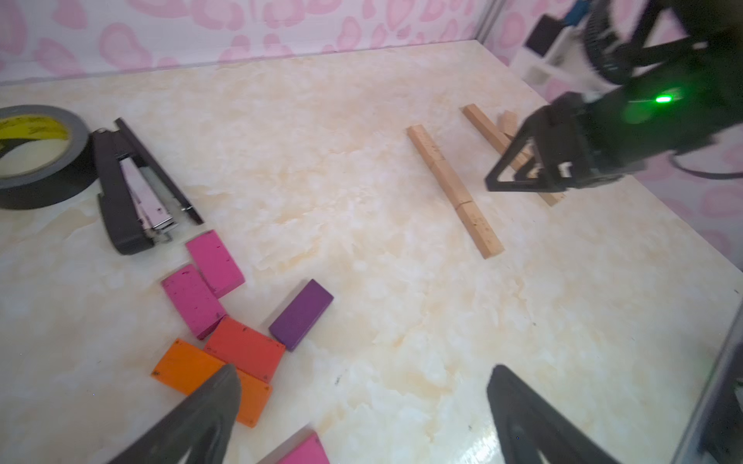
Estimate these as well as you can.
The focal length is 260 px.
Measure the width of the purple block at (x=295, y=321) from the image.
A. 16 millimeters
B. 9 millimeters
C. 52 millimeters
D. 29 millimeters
D

